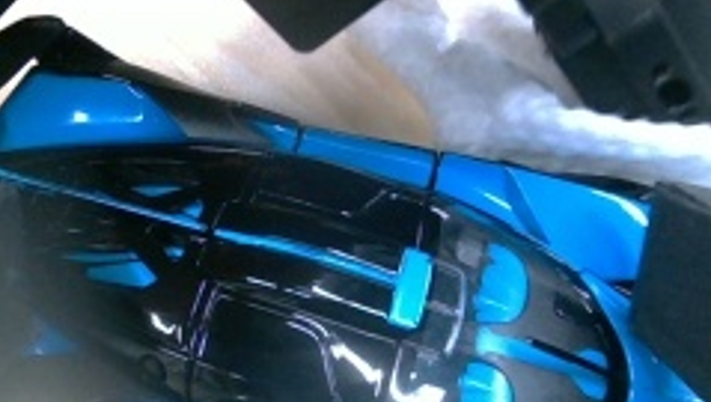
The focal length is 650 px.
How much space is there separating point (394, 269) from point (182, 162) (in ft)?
0.126

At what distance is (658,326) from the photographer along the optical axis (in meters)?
0.091

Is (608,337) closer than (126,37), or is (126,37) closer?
(608,337)

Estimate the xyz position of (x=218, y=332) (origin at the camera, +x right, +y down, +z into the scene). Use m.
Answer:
(-0.018, 0.018, 0.086)

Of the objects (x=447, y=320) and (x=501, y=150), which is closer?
(x=447, y=320)

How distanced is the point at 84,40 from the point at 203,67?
0.041 metres

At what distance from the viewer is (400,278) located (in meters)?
0.089

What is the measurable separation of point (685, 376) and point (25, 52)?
11.3 centimetres

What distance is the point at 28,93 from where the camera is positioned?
10.9 centimetres

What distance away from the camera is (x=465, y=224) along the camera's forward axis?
0.339ft

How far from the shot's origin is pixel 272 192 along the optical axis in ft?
0.314

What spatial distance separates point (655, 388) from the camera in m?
0.097

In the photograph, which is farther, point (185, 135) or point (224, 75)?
point (224, 75)

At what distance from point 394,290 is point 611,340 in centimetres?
3.4

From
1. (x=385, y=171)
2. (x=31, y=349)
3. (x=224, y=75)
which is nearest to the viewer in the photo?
(x=31, y=349)

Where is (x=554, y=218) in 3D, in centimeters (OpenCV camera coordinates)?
(3.1, 0.3, 10.8)

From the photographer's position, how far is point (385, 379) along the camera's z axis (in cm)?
8.6

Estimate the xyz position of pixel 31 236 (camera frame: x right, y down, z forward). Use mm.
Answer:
(-51, 6, 96)

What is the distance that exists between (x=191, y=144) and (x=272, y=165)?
0.016 metres

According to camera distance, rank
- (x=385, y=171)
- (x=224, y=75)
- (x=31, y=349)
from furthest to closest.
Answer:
(x=224, y=75) > (x=385, y=171) > (x=31, y=349)

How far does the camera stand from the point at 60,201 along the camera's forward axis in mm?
97

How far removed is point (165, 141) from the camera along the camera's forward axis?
107 mm

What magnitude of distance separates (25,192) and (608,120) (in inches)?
3.88
